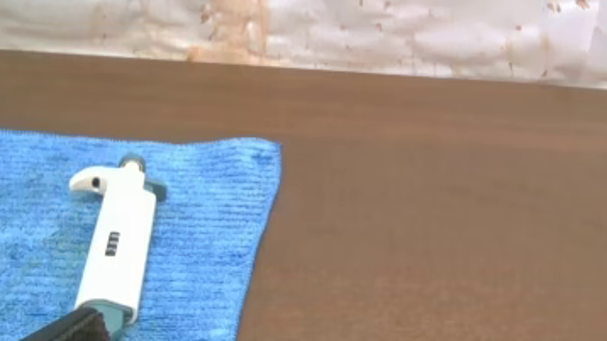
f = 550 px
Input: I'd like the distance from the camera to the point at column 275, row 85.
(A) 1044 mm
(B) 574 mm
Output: (B) 574 mm
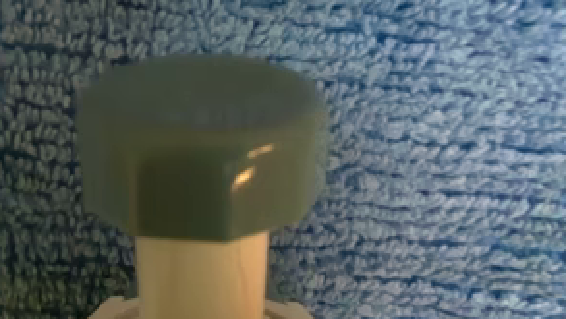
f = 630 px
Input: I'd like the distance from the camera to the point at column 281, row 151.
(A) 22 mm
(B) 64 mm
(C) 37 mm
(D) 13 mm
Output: (B) 64 mm
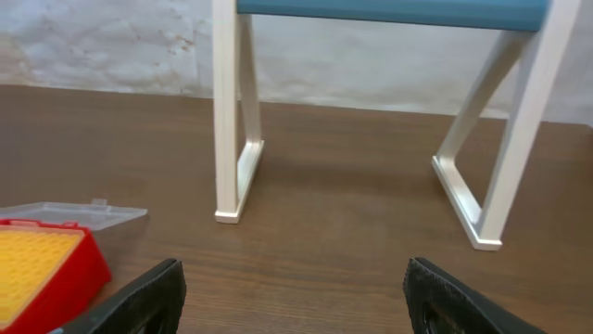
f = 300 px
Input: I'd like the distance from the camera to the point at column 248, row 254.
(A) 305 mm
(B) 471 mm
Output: (A) 305 mm
